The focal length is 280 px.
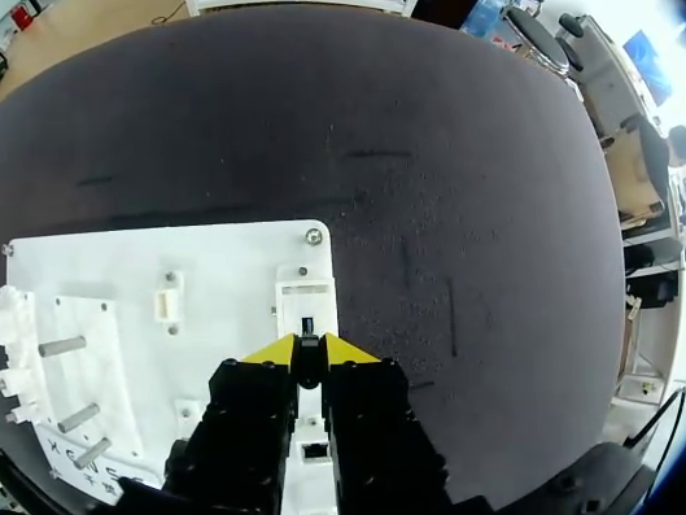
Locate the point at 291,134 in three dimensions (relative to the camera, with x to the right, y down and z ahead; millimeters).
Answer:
(-34, -82, 167)

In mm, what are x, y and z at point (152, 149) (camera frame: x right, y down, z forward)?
(-133, -74, 147)

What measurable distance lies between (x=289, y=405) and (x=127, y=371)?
0.448 feet

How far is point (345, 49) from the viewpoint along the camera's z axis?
0.602 ft

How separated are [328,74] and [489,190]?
0.156 metres

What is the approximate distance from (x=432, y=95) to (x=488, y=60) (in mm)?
129

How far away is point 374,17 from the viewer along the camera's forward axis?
19.6 centimetres

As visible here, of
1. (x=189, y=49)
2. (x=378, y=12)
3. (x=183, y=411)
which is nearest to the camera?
(x=183, y=411)

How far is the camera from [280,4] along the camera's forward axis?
0.180 meters

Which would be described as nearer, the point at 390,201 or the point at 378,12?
the point at 390,201

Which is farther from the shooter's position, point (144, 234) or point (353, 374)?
point (144, 234)

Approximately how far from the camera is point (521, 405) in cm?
18.6

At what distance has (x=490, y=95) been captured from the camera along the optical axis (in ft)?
0.688

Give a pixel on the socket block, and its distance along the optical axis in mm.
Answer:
[306, 292], 132 mm

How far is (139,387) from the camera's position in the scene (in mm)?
125

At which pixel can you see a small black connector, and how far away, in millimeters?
[306, 326], 128 millimeters

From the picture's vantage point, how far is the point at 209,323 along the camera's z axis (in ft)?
0.457

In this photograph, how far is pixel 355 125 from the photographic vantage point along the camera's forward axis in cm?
17.7

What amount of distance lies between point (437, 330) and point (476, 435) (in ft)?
0.369
